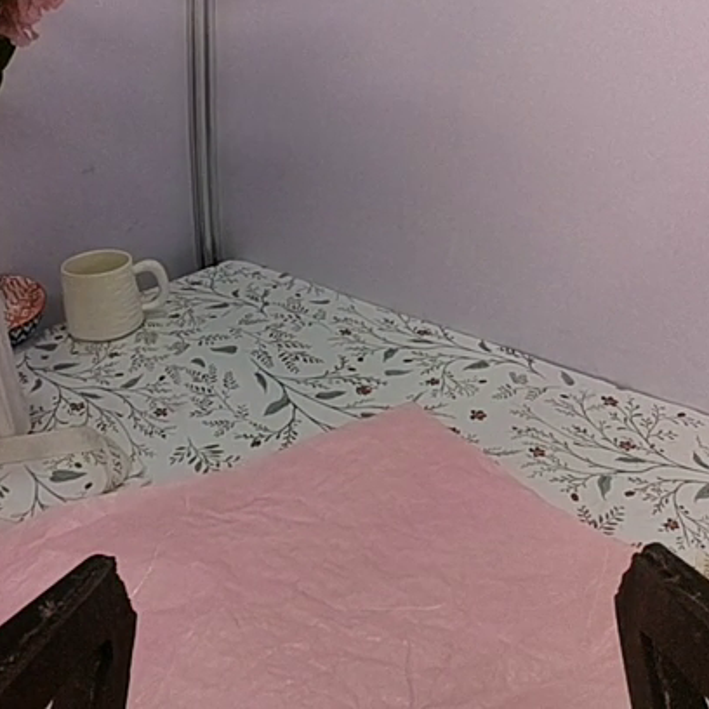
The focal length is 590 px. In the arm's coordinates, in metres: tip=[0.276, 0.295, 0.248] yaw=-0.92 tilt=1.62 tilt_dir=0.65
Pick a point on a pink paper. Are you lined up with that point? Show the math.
Pink paper: pixel (362, 569)
Going straight down, the gripper lands: below the picture
Error right in the picture ≈ -0.002 m
Error up in the picture ≈ 0.208 m
Picture right, in the arm's axes = (cos(yaw), sin(yaw)) = (cos(-0.92), sin(-0.92)) = (0.606, -0.796)
Picture up, in the arm's axes = (-sin(yaw), cos(yaw)) = (0.796, 0.606)
Move = error right × picture right + error up × picture up = -0.002 × (0.606, -0.796) + 0.208 × (0.796, 0.606) = (0.164, 0.128) m
New position = tip + move = (0.276, 0.295) + (0.164, 0.128) = (0.440, 0.423) m
Distance to move = √(0.164² + 0.128²) = 0.208 m
Lined up (within 0.02 m)? 0.208 ≥ 0.02, so no
